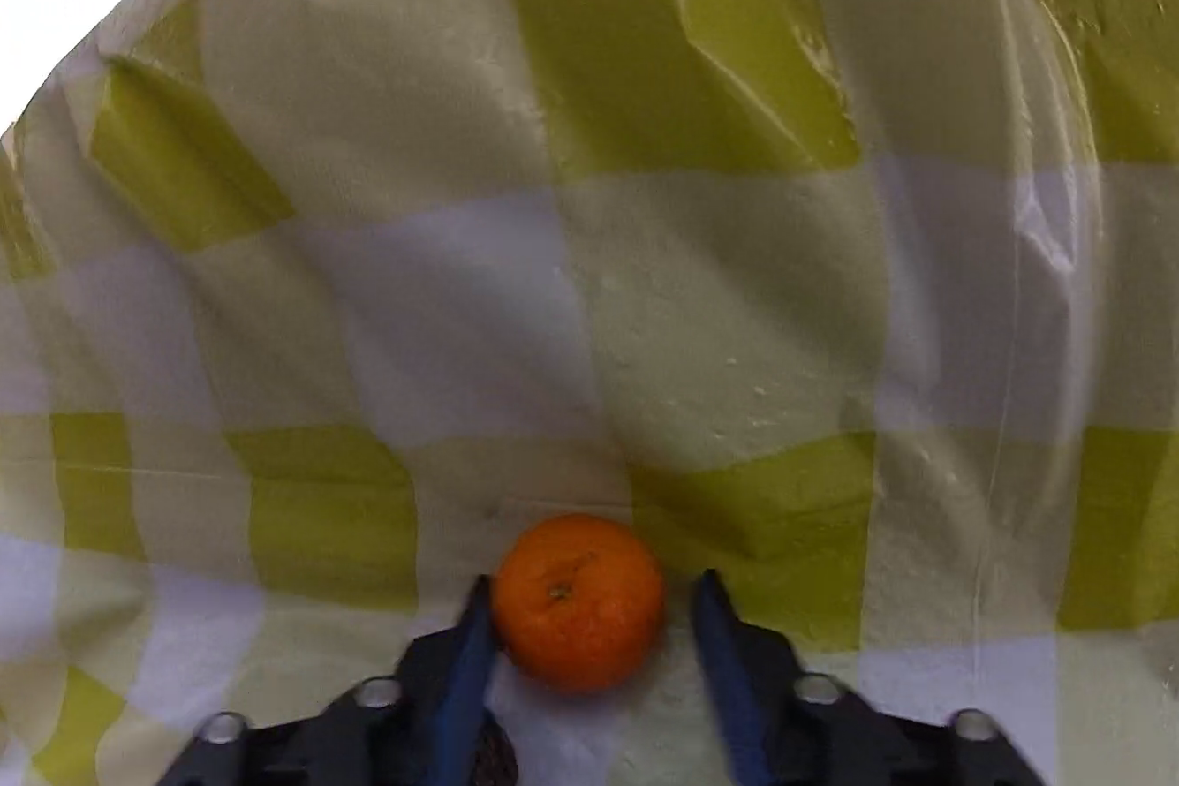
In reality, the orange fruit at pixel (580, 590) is 3 cm wide.
